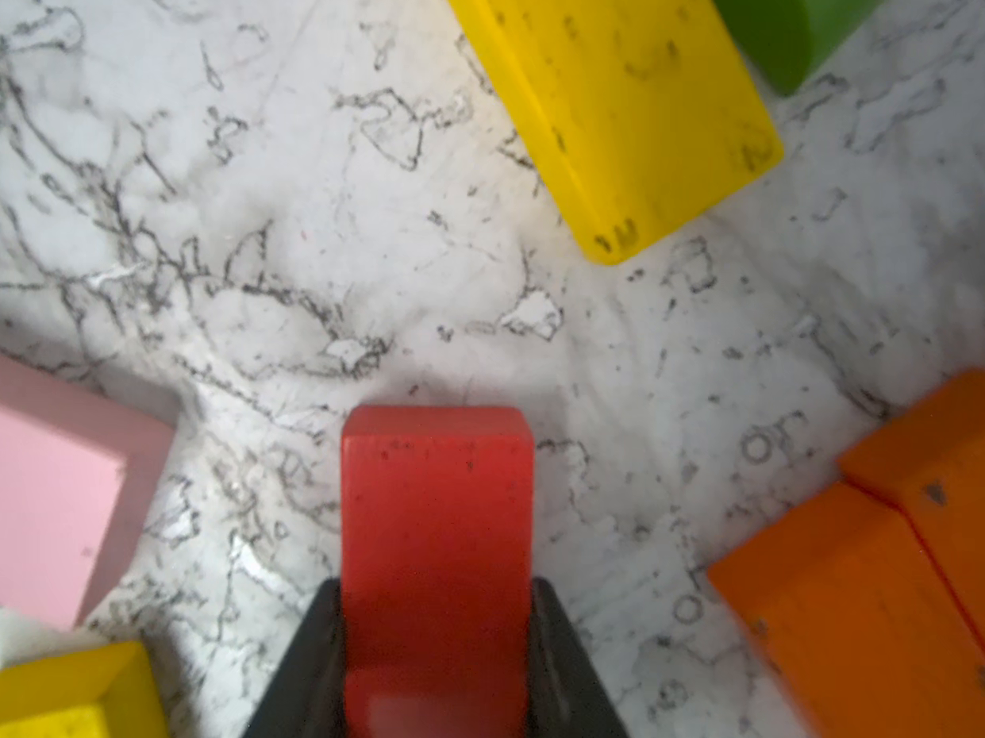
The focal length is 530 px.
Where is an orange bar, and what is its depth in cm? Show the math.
Location: (832, 588)
Edges: (815, 731), (970, 630)
Size in the image = √((970 - 815)² + (731 - 630)²) = 185 px
True size ≈ 2.8 cm
Depth = focal length × true size / size in the image = 530 × 2.8 / 185 = 8.0 cm
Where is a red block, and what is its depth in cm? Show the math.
Location: (435, 465)
Edges: (343, 605), (529, 607)
Size in the image = √((529 - 343)² + (607 - 605)²) = 186 px
True size ≈ 2.9 cm
Depth = focal length × true size / size in the image = 530 × 2.9 / 186 = 8.3 cm
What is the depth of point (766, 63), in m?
0.09
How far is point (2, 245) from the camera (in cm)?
9.2
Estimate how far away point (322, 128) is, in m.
0.09
